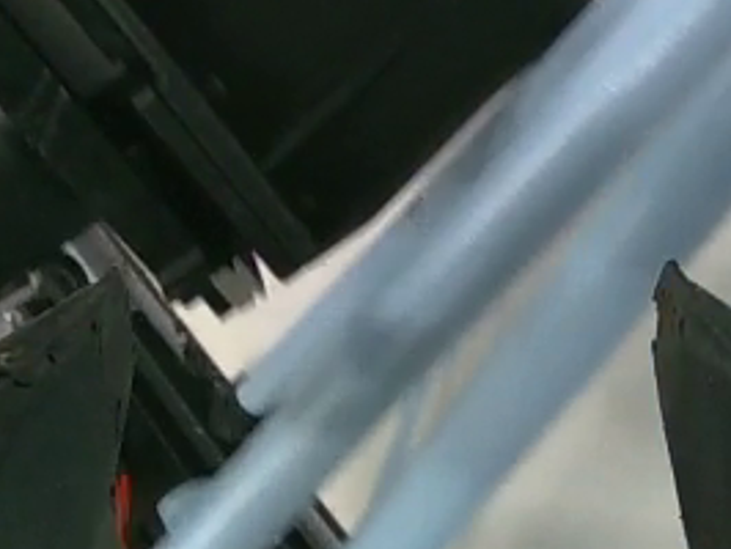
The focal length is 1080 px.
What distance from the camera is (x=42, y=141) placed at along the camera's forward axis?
0.596 feet

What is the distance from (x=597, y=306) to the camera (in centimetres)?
16.7

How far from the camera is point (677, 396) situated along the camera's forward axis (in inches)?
5.35

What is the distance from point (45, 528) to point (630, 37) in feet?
0.304

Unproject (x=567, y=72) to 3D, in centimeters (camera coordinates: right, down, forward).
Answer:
(2.8, -2.8, 14.8)

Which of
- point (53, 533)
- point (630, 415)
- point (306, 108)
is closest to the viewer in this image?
point (53, 533)

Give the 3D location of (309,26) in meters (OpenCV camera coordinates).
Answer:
(-0.010, -0.045, 0.193)

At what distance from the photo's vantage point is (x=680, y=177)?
6.22 inches

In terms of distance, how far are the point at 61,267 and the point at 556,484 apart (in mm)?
299

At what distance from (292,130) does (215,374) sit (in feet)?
0.741

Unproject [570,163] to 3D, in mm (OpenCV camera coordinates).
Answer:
(28, -15, 148)

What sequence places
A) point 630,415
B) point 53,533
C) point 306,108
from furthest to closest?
point 630,415
point 306,108
point 53,533

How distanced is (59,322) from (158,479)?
1.135 ft

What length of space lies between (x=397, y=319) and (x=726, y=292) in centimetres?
9.0

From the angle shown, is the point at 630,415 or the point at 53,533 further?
the point at 630,415

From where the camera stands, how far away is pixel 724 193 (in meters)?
0.159

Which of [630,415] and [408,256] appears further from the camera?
[630,415]

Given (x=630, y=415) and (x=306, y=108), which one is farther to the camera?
(x=630, y=415)

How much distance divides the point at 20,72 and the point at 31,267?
0.048 m

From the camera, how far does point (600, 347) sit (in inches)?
6.75

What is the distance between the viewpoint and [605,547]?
266 mm

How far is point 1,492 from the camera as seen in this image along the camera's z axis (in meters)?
0.108

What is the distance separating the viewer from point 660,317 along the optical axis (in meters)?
0.145
